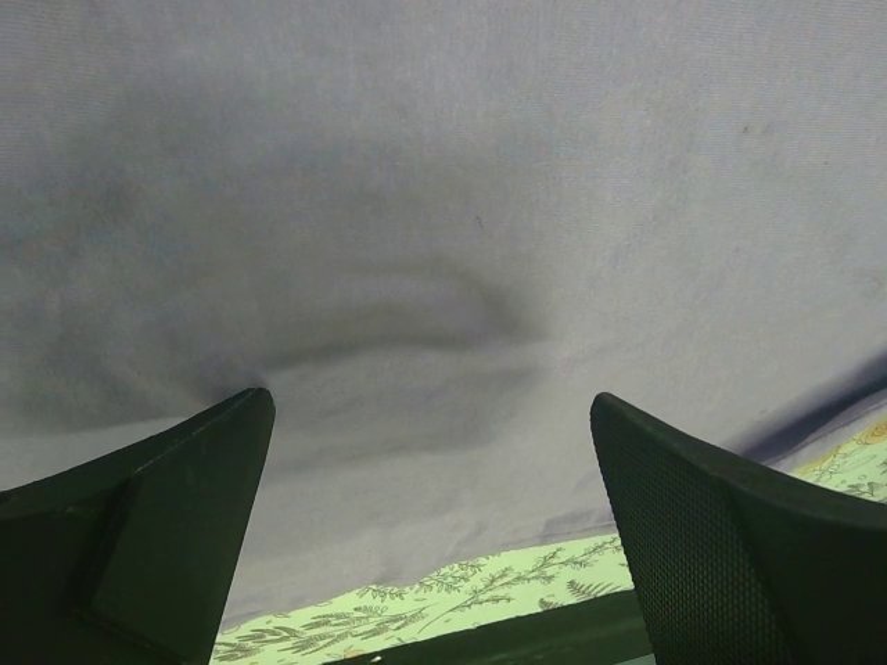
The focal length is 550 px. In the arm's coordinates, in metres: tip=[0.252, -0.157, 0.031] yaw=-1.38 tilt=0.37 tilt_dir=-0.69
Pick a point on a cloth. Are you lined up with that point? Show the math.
Cloth: at (441, 222)
Where the gripper would land: (414, 370)
Offset right in the image ≈ 0.007 m
Offset up in the image ≈ 0.047 m
Image right, in the arm's axes = (cos(yaw), sin(yaw)) = (cos(-1.38), sin(-1.38)) = (0.190, -0.982)
Image up, in the arm's axes = (-sin(yaw), cos(yaw)) = (0.982, 0.190)
Move = offset right × image right + offset up × image up = 0.007 × (0.190, -0.982) + 0.047 × (0.982, 0.190) = (0.047, 0.002) m
Goal = tip + move = (0.252, -0.157) + (0.047, 0.002) = (0.299, -0.155) m
Length of the move = √(0.047² + 0.002²) = 0.047 m
Lined up (within 0.02 m)? 0.047 ≥ 0.02, so no
